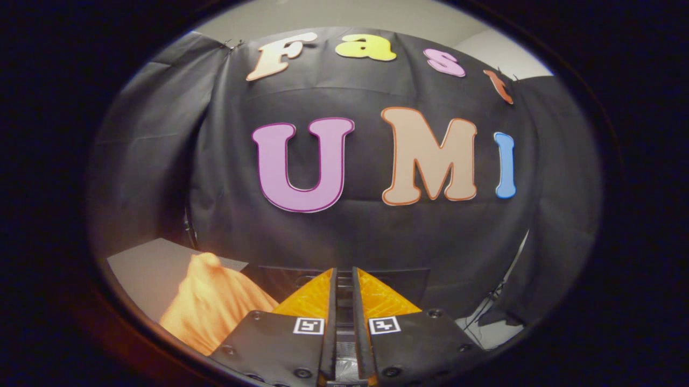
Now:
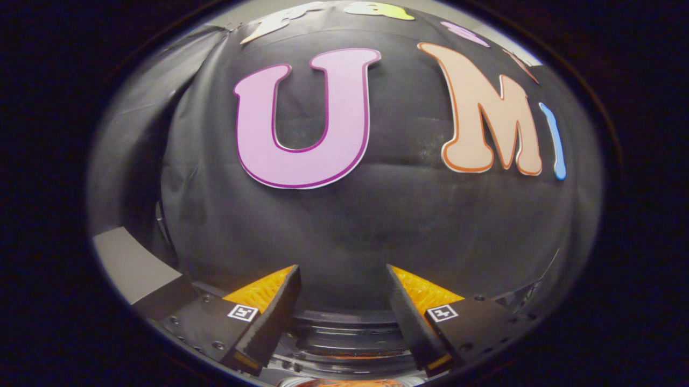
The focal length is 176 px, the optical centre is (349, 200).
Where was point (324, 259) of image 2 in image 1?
[318, 253]
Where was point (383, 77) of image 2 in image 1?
[355, 143]
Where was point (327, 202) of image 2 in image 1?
[319, 219]
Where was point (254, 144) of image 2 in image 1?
[273, 182]
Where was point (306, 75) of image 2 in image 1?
[305, 135]
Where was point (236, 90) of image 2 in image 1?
[254, 137]
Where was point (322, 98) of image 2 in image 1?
[317, 159]
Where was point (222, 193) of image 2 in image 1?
[247, 211]
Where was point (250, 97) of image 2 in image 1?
[267, 148]
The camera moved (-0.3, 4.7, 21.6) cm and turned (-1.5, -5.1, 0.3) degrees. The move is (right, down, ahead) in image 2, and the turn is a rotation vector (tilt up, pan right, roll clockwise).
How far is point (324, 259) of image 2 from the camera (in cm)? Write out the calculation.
In image 1: (318, 253)
Lens distortion: too large to triangulate
Depth by eye ≈ 31.7 cm
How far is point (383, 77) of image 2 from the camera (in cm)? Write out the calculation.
In image 1: (355, 143)
Lens distortion: too large to triangulate
Depth by eye ≈ 20.6 cm
